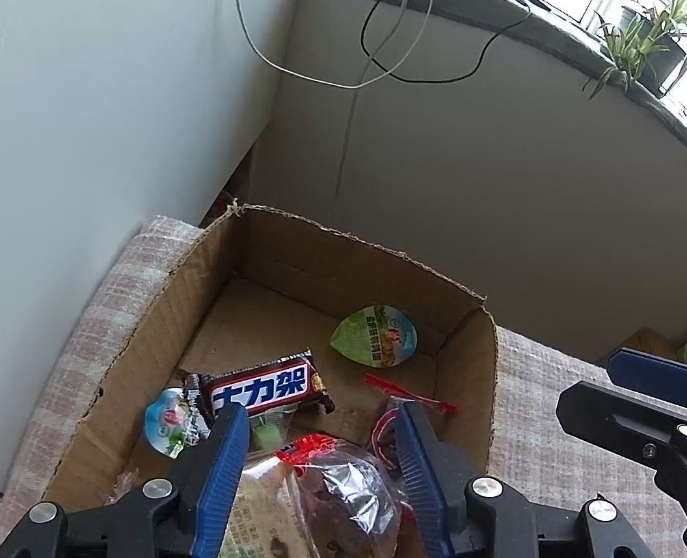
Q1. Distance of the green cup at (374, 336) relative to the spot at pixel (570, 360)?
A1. The distance is about 8.0 inches.

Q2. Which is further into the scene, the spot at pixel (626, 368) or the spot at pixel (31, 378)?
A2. Probably the spot at pixel (31, 378).

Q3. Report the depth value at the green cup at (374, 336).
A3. About 9.4 inches.

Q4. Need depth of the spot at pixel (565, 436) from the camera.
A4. Close to 10.3 inches.

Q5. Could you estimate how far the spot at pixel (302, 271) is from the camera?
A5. 9.9 inches from the camera.

